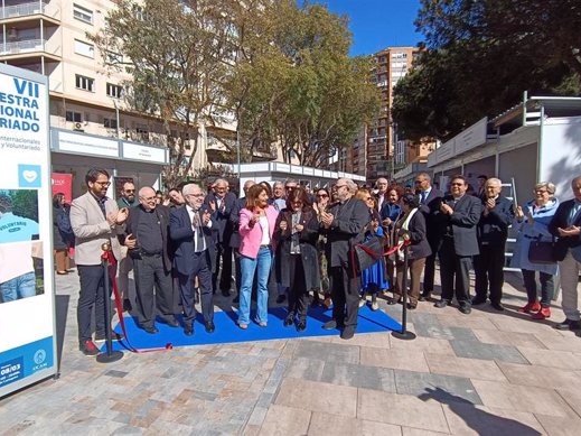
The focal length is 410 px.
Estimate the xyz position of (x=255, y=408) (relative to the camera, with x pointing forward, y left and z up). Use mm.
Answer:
(3254, 280, -1505)

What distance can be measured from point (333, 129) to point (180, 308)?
103ft

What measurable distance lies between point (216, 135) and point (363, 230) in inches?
1018

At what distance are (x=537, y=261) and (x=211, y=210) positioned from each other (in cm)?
446

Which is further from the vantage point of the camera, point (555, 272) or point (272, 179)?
point (272, 179)

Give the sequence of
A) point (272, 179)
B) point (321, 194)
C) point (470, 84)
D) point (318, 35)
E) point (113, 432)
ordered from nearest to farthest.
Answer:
point (113, 432), point (321, 194), point (470, 84), point (272, 179), point (318, 35)

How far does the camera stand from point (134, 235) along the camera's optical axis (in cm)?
476

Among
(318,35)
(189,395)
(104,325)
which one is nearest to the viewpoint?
(189,395)

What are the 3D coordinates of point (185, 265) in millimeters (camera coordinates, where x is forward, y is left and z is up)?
(4859, 1265, -563)

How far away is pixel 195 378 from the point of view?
374cm

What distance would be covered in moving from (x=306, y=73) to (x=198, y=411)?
2439 cm

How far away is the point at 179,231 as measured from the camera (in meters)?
4.71

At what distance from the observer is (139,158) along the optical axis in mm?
14334

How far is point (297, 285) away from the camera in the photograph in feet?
17.4

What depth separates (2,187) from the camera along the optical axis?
2.98 metres

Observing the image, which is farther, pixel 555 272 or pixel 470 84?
pixel 470 84

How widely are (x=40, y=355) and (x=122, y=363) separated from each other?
79cm

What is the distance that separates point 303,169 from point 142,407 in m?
23.0

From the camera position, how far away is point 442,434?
9.88ft

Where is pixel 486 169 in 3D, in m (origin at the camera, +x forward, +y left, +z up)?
(14.05, -6.37, 1.57)

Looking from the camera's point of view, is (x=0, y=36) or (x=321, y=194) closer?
(x=321, y=194)

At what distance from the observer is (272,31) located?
23.4m

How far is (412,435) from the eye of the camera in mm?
2974
